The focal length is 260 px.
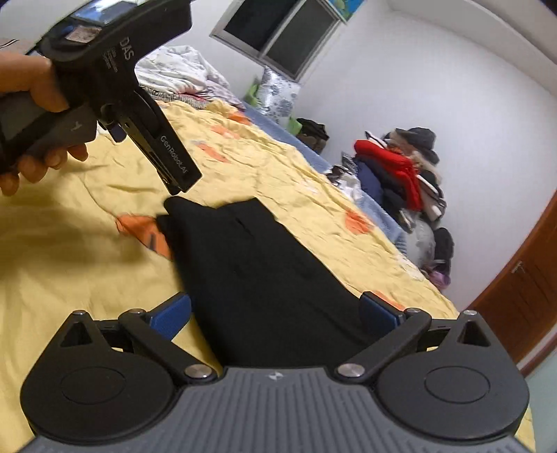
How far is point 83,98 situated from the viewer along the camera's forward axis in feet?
0.41

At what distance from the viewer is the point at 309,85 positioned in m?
2.53

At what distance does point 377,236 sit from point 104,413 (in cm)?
71.6

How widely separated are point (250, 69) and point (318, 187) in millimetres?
1952

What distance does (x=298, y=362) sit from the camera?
19.0 cm

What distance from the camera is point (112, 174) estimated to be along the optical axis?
9.78 inches

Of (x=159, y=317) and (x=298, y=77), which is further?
(x=298, y=77)

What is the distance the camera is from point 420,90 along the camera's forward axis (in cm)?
210.4

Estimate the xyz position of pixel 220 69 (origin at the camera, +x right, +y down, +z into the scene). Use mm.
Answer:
(-485, -1427, 1901)

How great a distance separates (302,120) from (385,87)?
3.362ft

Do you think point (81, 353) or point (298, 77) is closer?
point (81, 353)

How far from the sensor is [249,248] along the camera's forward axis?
0.28 metres

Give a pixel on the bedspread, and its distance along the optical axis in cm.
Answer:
(87,279), 14.3 cm

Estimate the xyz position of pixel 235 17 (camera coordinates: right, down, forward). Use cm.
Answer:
(-34.7, -184.8, 163.7)

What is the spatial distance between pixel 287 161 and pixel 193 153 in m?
0.36

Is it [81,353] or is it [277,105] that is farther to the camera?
[277,105]

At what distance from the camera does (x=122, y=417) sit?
3.6 centimetres

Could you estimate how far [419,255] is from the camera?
5.830 ft
